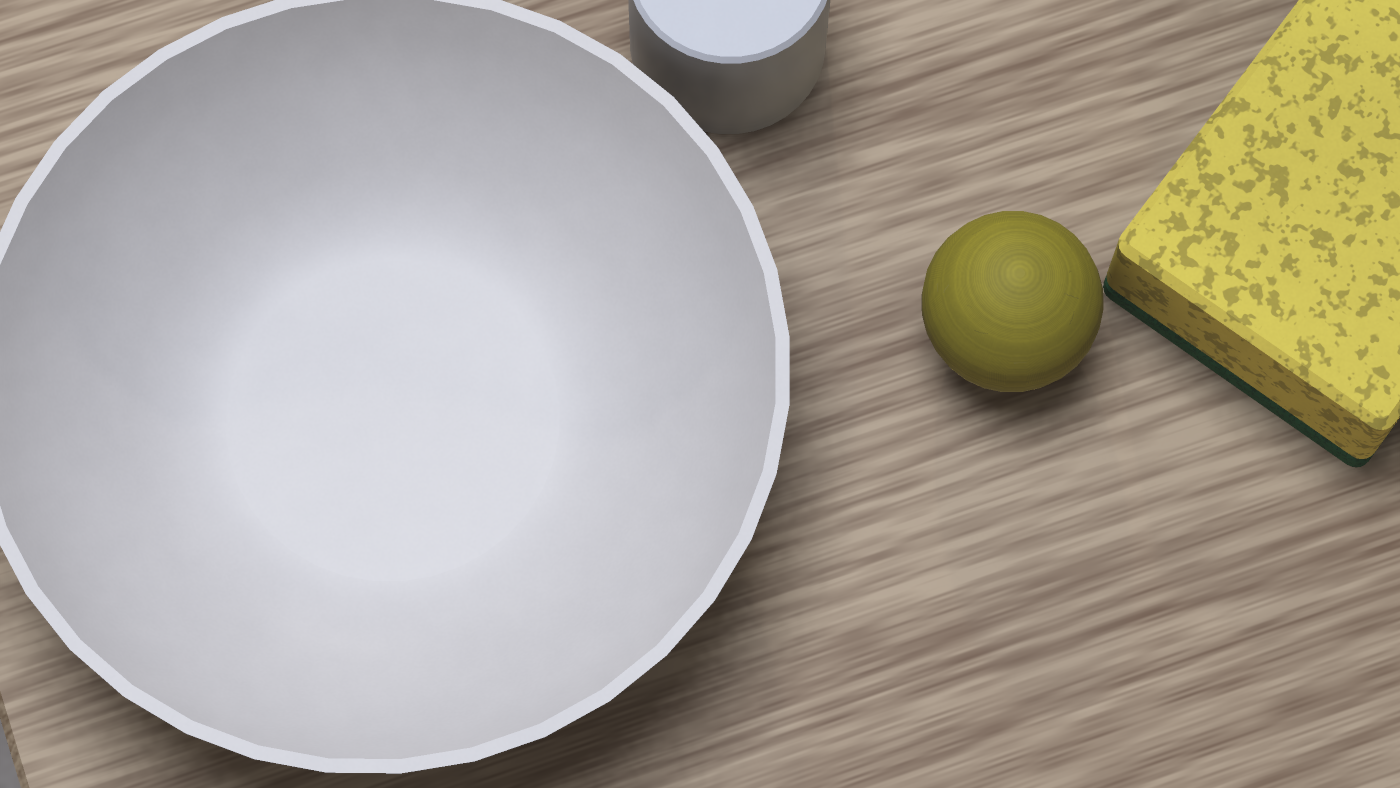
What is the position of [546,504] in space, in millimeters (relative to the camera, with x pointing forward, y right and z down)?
(812, -34, 25)

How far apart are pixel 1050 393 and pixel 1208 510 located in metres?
0.044

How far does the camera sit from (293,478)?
0.814 m

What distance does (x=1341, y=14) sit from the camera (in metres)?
0.815

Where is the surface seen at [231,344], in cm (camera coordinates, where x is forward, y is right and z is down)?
(82.3, -10.5, -1.1)

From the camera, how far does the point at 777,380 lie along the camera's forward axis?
779 millimetres

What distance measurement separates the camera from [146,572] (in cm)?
79.5

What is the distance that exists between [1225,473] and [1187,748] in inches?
2.50

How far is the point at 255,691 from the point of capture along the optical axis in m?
0.781

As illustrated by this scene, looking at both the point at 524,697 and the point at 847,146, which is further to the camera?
the point at 847,146

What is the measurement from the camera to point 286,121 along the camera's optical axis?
82.0 centimetres

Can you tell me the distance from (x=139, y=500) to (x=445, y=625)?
0.239ft

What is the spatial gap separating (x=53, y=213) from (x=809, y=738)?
201 mm

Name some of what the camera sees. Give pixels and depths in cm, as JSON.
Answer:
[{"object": "ball", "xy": [1012, 301], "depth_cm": 79.0}]

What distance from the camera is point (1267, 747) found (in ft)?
2.631

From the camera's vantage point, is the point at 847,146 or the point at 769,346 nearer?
the point at 769,346

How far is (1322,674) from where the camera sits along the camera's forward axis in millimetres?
807
